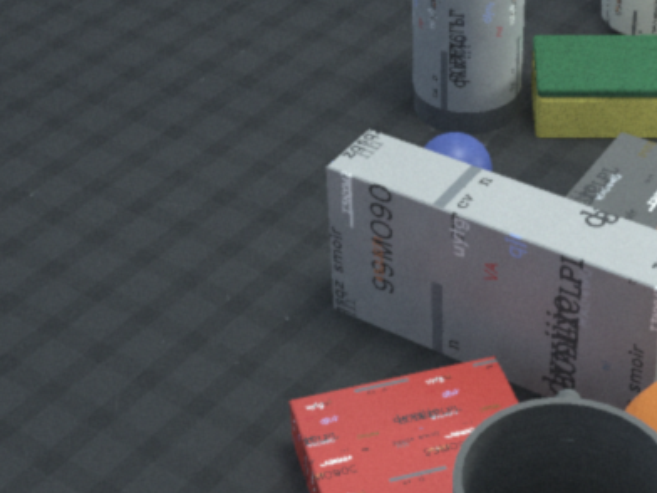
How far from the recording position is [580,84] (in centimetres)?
84.3

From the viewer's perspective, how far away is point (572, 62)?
0.86 meters

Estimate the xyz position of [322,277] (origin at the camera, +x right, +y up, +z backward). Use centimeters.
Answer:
(-0.3, -1.6, -77.7)

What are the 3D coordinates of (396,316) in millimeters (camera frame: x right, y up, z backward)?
(32, -33, -733)

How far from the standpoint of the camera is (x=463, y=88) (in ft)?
2.79

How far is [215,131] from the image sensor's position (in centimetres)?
88.3

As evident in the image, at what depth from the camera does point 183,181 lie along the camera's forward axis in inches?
33.32

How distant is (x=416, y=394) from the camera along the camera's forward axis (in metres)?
0.67

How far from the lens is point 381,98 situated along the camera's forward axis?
903mm

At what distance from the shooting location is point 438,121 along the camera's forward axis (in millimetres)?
871

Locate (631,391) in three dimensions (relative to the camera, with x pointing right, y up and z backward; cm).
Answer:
(13.2, -6.3, -66.9)

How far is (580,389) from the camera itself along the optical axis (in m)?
0.69
